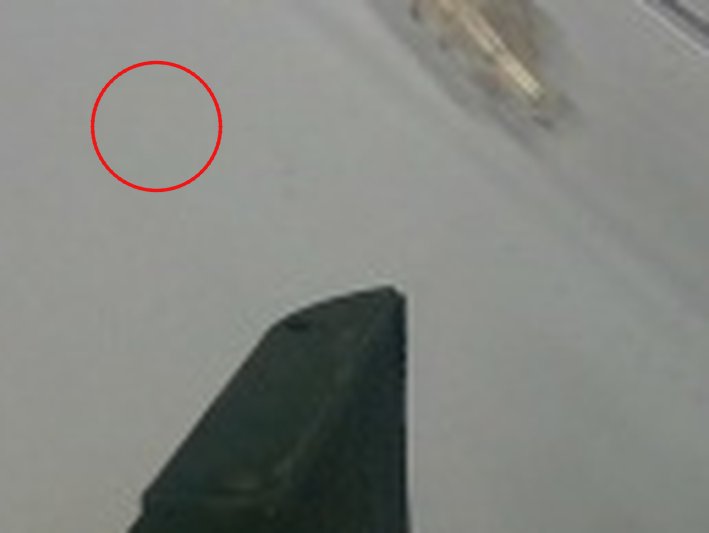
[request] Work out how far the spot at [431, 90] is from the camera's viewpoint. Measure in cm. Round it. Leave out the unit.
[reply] 19
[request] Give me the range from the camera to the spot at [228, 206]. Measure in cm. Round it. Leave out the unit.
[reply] 19
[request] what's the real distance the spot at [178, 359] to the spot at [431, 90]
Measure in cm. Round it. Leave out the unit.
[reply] 6
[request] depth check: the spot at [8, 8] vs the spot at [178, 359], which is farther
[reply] spot at [8, 8]
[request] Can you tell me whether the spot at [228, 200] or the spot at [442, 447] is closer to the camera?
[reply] spot at [442, 447]
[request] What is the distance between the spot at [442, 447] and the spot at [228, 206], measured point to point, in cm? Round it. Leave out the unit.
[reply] 5
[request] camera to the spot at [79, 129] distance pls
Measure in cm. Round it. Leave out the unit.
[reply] 20
